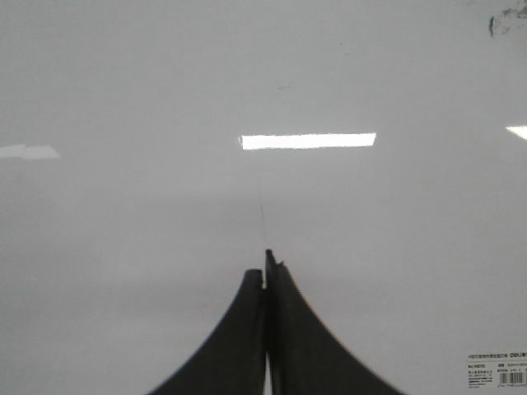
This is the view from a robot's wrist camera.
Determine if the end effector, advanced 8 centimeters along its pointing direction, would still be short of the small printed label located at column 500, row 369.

yes

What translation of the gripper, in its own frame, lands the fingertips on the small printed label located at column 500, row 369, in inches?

right by 7.3 inches / down by 7.0 inches / forward by 6.2 inches

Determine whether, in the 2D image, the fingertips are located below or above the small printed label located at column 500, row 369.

above

